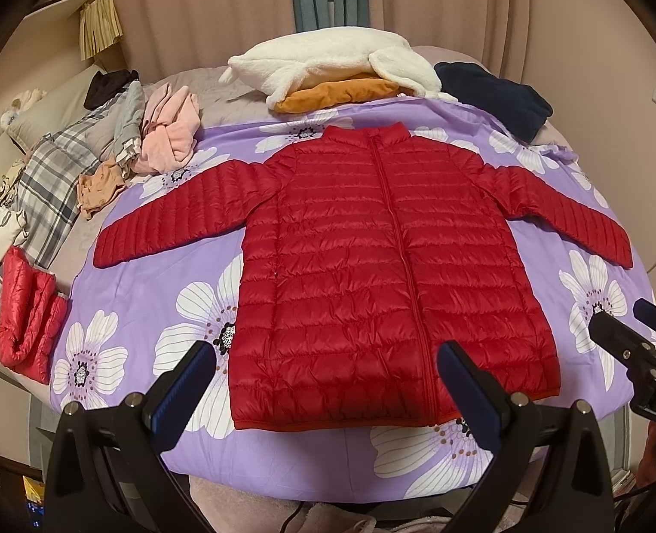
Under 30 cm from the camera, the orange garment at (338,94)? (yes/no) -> no
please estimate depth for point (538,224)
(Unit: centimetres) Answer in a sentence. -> In camera coordinates, point (538,224) has a depth of 36.1 cm.
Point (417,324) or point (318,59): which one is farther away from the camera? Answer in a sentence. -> For point (417,324) versus point (318,59), the deeper object is point (318,59).
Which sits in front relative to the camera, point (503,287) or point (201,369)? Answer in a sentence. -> In the comparison between point (503,287) and point (201,369), the closer to the camera is point (201,369).
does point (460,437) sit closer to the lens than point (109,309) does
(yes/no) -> yes
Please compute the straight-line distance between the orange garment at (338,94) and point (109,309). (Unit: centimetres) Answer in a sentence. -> Measured in 3D, the distance from the orange garment at (338,94) to point (109,309) is 65.7 cm.
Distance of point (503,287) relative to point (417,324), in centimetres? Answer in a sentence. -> Point (417,324) and point (503,287) sit about 14.5 cm from each other.
